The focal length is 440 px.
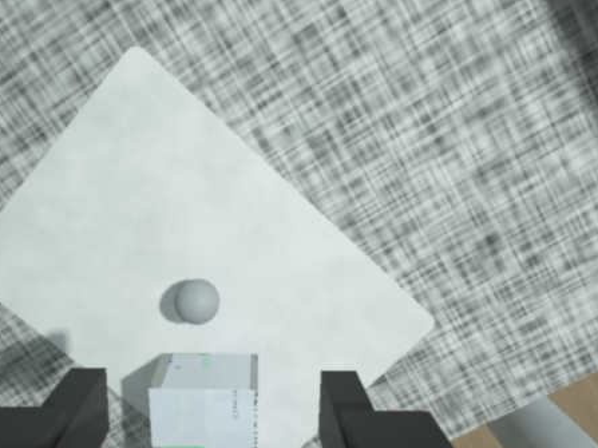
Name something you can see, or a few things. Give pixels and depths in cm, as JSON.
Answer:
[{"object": "box", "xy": [205, 411], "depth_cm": 37.9}, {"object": "ball", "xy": [197, 301], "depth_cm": 38.0}]

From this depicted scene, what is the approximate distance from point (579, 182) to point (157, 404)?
433 millimetres

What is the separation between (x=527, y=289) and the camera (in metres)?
0.453

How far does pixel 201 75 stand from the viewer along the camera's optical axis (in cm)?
38.0

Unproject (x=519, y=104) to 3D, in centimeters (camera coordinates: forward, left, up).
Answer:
(41.3, -19.2, 10.5)

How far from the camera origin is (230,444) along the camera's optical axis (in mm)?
389

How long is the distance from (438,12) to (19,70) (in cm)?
36.8

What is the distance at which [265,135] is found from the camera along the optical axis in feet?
1.302

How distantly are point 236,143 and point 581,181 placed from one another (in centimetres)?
31.7

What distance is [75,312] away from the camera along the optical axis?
1.357 ft

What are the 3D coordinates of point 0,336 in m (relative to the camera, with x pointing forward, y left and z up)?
(0.414, 0.307, -0.116)

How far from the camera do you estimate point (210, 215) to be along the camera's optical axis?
405 millimetres

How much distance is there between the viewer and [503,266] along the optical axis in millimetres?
446

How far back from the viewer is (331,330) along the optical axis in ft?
1.452

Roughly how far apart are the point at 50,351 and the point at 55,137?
0.718 feet
